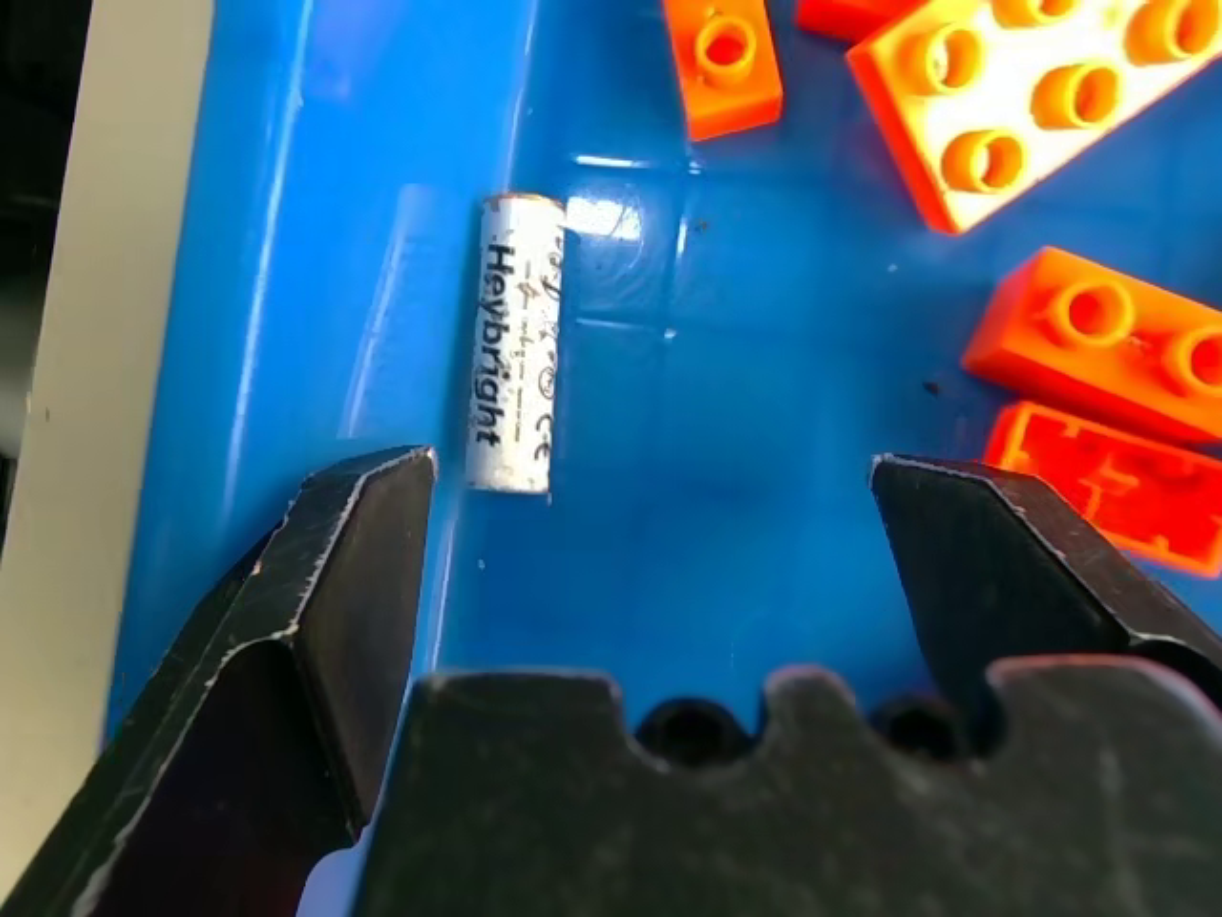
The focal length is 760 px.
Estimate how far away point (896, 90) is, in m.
0.111
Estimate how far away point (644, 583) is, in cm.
13.2
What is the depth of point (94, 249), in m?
0.113
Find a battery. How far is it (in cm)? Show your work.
Location: (518, 344)
Edges: (506, 492), (526, 195)
Apparent size = sqrt((526 - 506)**2 + (492 - 195)**2) = 298 px
True size ~ 5.1 cm
Distance = focal length * true size / apparent size = 760 * 5.1 / 298 = 13.0 cm
